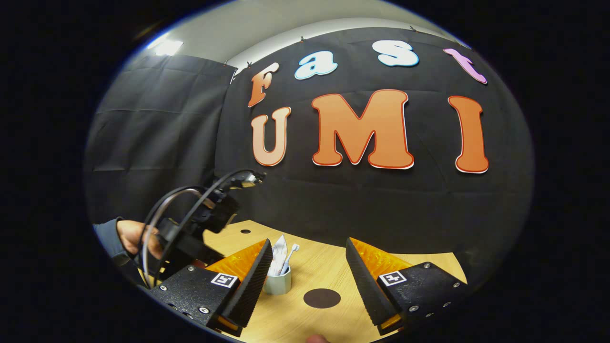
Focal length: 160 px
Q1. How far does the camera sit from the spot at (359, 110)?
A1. 43.5 cm.

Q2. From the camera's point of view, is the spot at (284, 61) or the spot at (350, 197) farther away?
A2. The spot at (284, 61).

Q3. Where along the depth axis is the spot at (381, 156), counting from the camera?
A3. 41.6 cm.

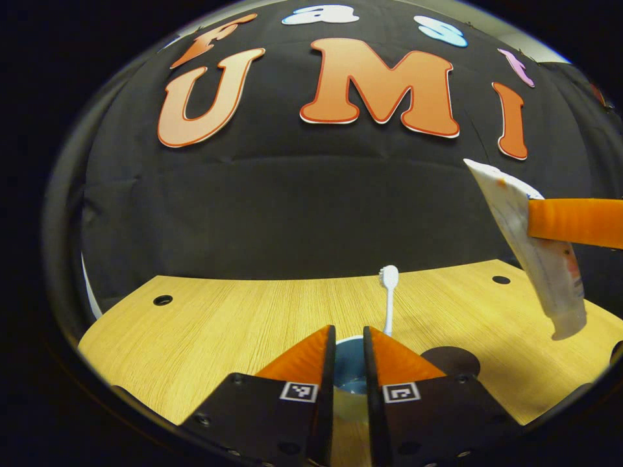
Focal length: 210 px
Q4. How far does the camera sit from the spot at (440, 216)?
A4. 44.9 cm.

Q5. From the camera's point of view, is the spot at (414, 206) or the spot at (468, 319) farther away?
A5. The spot at (414, 206).

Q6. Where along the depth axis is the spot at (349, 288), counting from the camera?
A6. 46.9 cm.

